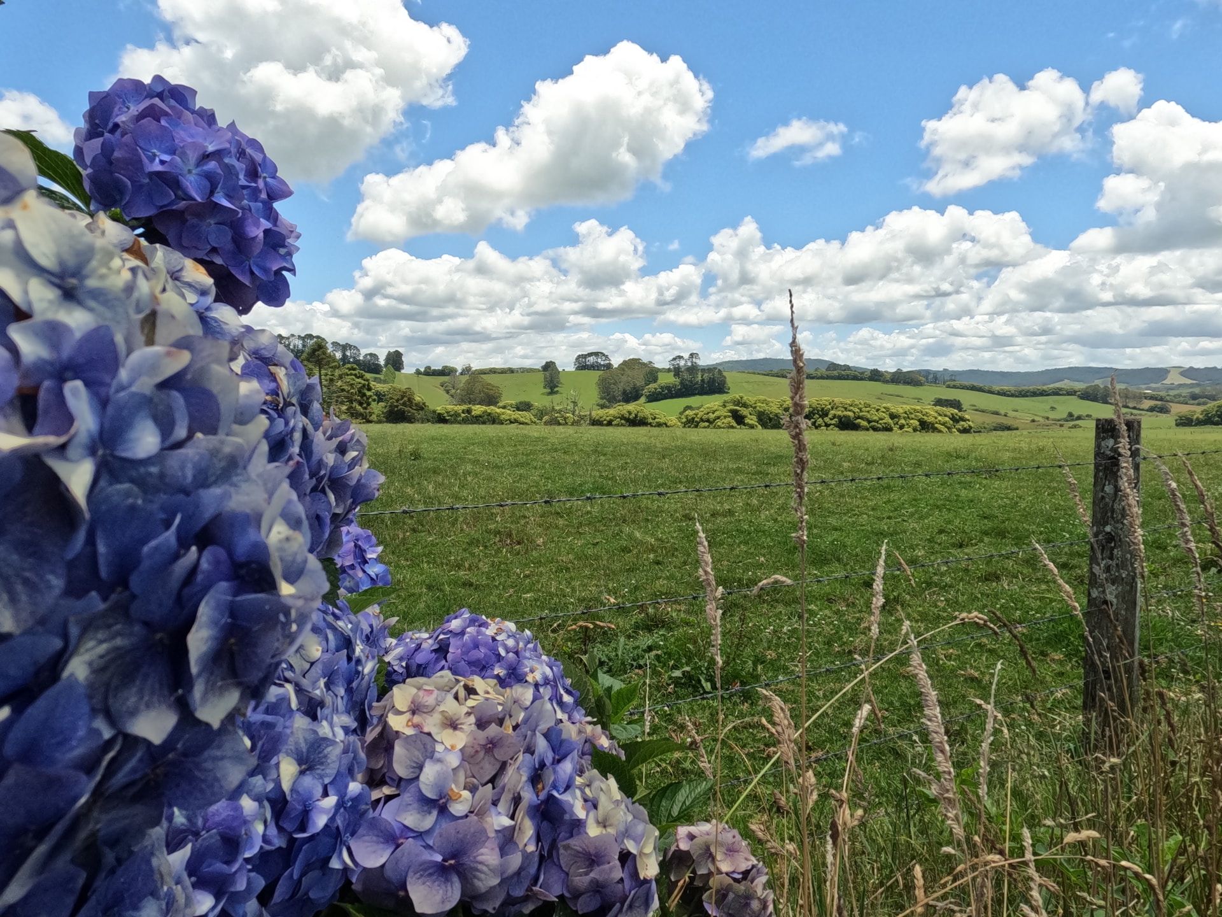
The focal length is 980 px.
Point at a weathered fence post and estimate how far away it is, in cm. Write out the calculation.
Location: (1111, 598)
Edge pixels: (1109, 749), (1114, 419)
Apparent span = sqrt((1114 - 1109)^2 + (749 - 419)^2) = 330 px
Physical span ≈ 92.7 cm
Depth = focal length * physical span / apparent span = 980 * 92.7 / 330 = 275.3 cm
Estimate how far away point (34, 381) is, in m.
0.771
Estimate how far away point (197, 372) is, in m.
0.803
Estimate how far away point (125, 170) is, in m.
1.073
